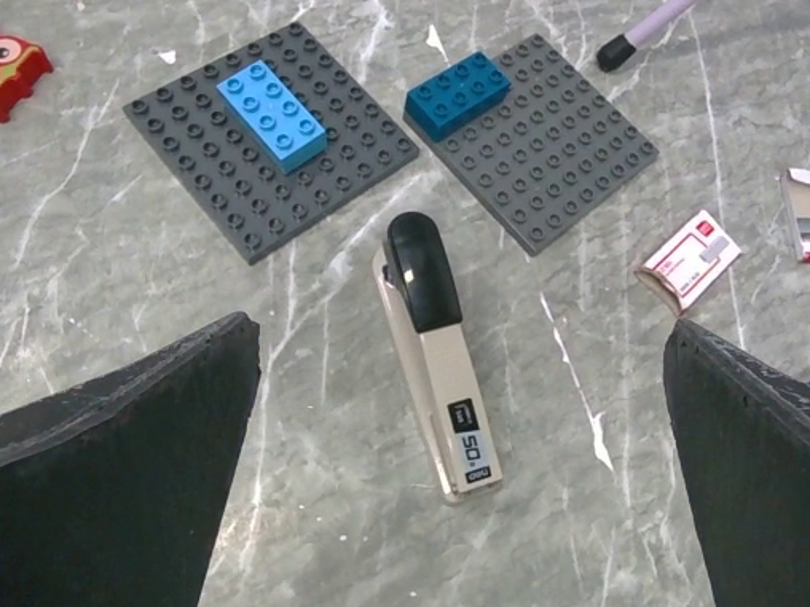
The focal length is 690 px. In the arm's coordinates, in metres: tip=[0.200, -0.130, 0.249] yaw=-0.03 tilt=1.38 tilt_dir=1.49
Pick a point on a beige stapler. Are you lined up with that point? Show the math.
Beige stapler: pixel (413, 278)
Where the gripper would land if lowered vertically: (368, 491)
Error right in the picture: about 0.009 m
Error up in the picture: about 0.095 m
Picture right, in the arm's axes = (cos(yaw), sin(yaw)) = (cos(-0.03), sin(-0.03)) = (1.000, -0.030)
Picture up, in the arm's axes = (-sin(yaw), cos(yaw)) = (0.030, 1.000)
Move = error right * picture right + error up * picture up = 0.009 * (1.000, -0.030) + 0.095 * (0.030, 1.000) = (0.012, 0.095) m
Goal = tip + move = (0.200, -0.130) + (0.012, 0.095) = (0.212, -0.035) m
Distance to move = sqrt(0.012^2 + 0.095^2) = 0.096 m
Lined up (within 0.02 m)? 0.096 >= 0.02, so no
